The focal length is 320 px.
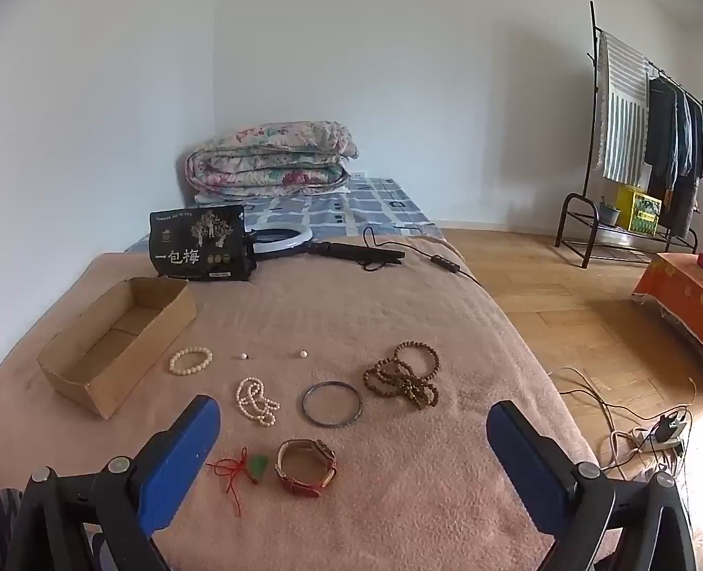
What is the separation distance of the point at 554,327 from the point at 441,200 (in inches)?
43.68

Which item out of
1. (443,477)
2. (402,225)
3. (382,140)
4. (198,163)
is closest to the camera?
(443,477)

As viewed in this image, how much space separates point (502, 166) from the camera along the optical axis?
1779mm

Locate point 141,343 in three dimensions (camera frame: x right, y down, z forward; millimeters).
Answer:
(-279, 73, 359)

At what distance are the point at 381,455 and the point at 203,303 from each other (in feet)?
1.374

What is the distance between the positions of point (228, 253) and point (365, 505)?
0.519 m

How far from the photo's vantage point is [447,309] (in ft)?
1.741

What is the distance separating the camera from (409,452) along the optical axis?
295mm

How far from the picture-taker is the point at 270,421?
32.9cm

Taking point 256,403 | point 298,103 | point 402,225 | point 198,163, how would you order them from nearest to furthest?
point 256,403
point 402,225
point 198,163
point 298,103

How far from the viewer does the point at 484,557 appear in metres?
0.183

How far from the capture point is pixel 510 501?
0.231 metres

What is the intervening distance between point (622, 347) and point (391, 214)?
3.410 ft

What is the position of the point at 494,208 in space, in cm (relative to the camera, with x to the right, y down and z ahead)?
(92.4, -50.9, 191.2)

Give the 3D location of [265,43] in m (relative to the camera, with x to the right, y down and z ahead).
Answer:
(-0.469, -1.355, 1.380)

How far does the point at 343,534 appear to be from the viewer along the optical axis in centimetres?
21.6

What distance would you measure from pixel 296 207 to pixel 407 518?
1.090 meters

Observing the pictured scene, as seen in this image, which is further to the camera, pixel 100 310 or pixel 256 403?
pixel 100 310

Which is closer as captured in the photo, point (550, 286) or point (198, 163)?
point (198, 163)

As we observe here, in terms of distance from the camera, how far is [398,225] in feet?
3.179

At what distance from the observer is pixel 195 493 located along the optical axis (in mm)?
239

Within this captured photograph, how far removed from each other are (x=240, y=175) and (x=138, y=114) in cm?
53.3

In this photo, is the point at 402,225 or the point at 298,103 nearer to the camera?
the point at 402,225
